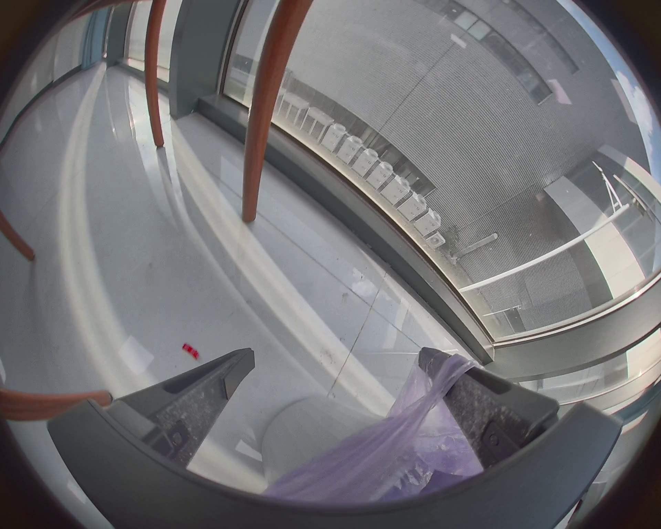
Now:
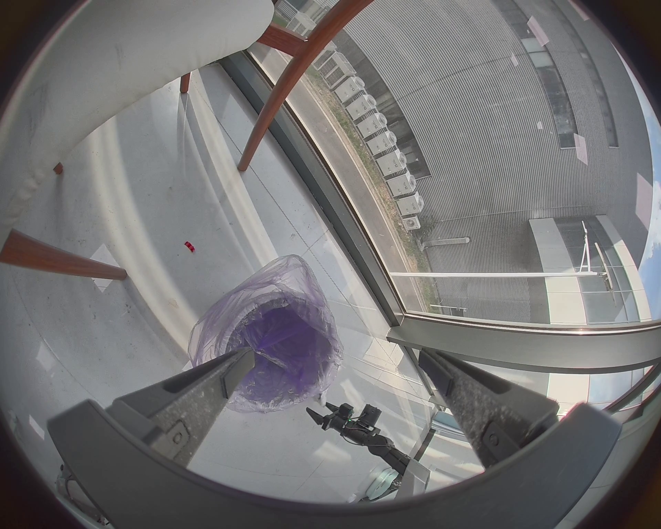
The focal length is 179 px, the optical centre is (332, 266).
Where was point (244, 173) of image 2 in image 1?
[253, 225]
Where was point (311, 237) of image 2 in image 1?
[368, 290]
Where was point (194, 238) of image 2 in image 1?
[195, 336]
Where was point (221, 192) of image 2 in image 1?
[225, 258]
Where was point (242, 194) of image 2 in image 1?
[256, 254]
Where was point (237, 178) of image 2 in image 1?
[245, 233]
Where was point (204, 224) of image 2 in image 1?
[207, 311]
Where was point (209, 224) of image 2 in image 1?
[216, 310]
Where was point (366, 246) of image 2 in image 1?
[437, 278]
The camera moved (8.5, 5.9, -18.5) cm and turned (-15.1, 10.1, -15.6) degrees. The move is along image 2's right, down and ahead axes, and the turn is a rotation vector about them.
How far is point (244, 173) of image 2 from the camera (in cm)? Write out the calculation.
Same point in image 1: (253, 225)
Lens distortion: too large to triangulate
Estimated depth ≈ 46.6 cm
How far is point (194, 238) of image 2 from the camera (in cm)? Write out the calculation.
Same point in image 1: (195, 336)
Lens distortion: too large to triangulate
Estimated depth ≈ 38.7 cm
